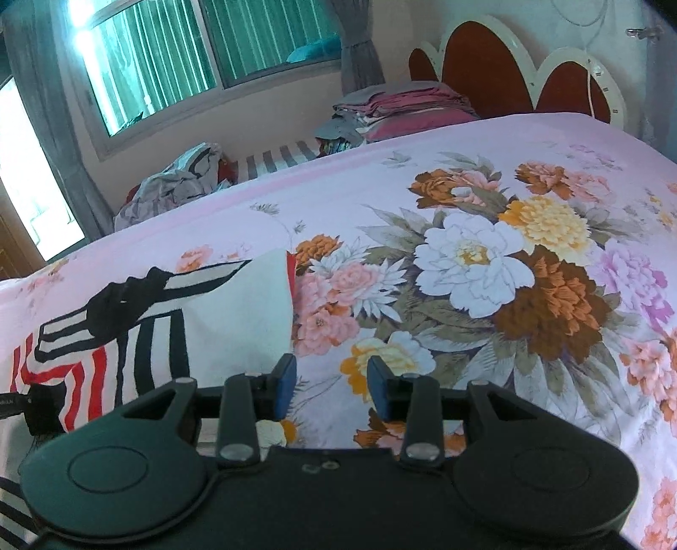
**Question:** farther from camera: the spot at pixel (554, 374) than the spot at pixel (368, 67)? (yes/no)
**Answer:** no

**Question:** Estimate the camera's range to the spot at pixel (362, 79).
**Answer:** 1.56 metres

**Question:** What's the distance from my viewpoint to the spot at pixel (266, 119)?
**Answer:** 1.61 metres

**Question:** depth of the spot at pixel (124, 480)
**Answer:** 0.04 metres

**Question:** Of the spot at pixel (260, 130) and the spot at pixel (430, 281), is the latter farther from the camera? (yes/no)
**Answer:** no

